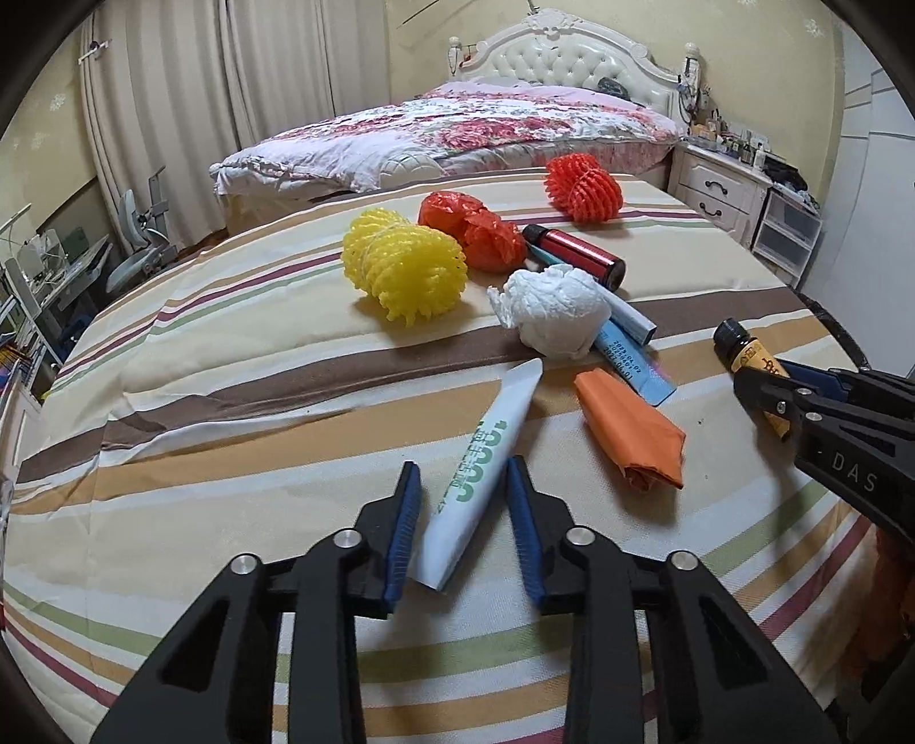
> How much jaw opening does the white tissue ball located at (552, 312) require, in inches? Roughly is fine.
2 inches.
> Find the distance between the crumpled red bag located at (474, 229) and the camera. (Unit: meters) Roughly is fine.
0.19 meters.
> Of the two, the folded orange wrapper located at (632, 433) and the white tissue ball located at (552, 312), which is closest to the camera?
The folded orange wrapper.
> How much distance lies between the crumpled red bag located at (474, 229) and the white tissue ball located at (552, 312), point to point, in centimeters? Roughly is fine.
8 centimeters.
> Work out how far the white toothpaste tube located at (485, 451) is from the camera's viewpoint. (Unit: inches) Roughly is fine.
5 inches.
